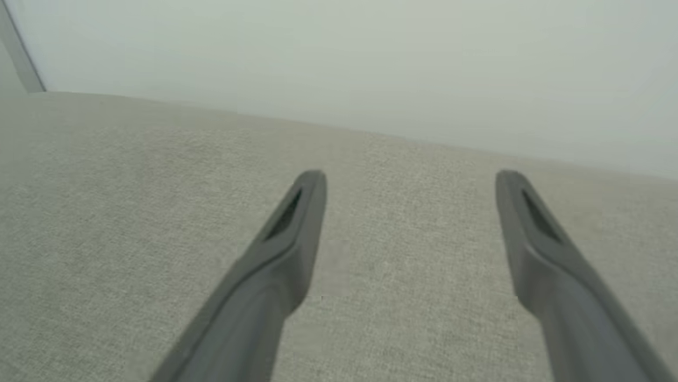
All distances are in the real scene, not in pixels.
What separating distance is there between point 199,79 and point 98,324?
523mm

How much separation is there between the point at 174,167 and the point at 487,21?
15.24 inches

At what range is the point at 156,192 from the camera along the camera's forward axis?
388 millimetres

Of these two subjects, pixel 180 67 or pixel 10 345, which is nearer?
pixel 10 345

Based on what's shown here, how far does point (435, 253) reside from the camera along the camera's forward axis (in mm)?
304

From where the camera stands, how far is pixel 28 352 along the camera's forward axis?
27.4 cm

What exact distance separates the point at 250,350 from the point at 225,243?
266 mm

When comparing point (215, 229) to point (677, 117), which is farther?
point (677, 117)

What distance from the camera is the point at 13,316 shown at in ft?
0.969

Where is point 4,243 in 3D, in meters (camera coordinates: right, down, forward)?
(-0.247, 0.038, 0.350)

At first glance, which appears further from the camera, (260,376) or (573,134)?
(573,134)

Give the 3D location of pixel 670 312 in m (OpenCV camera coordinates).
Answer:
(0.210, 0.079, 0.247)

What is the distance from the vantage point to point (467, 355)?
0.790ft

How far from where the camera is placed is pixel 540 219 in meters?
0.084

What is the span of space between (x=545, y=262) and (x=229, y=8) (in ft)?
2.122

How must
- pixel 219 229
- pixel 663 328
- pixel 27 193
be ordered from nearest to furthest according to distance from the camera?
1. pixel 663 328
2. pixel 219 229
3. pixel 27 193

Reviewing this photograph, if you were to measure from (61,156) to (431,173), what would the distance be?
0.362m

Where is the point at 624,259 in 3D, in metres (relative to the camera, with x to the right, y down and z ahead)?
(0.205, 0.051, 0.286)

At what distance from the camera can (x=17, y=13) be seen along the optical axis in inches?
31.65

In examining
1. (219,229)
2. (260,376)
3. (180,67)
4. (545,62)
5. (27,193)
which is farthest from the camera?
(180,67)

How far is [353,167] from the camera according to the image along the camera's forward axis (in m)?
0.407

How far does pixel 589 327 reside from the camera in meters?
0.063

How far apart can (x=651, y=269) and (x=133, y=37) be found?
780 millimetres
